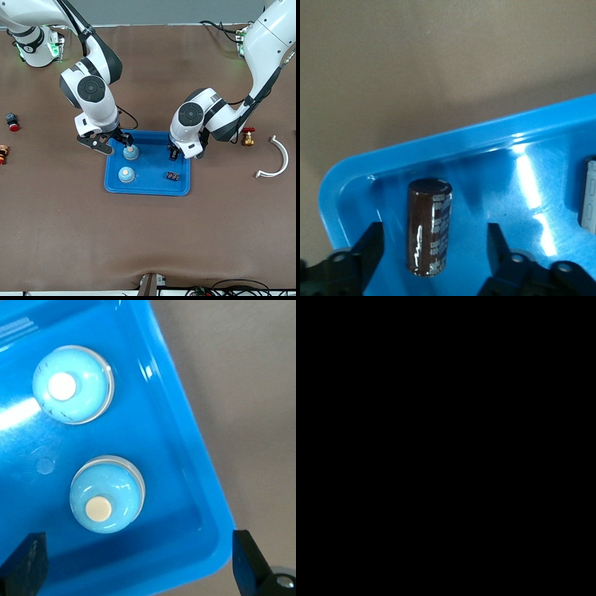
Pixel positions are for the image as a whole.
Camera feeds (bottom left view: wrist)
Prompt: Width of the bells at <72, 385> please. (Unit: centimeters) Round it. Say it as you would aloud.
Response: six centimetres

